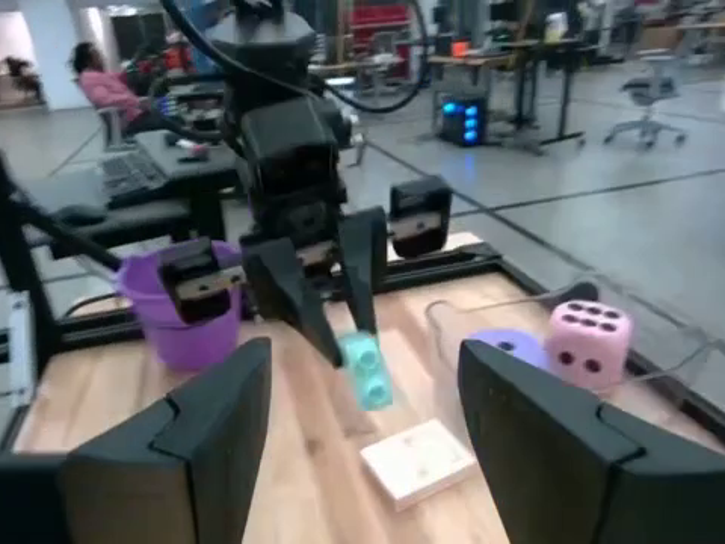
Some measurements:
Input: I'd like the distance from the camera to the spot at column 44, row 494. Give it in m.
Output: About 0.034 m.
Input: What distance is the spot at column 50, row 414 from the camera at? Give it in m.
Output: About 0.569 m.
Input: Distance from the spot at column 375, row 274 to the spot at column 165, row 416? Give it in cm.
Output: About 23.6 cm.
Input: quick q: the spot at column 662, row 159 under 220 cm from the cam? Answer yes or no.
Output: No.
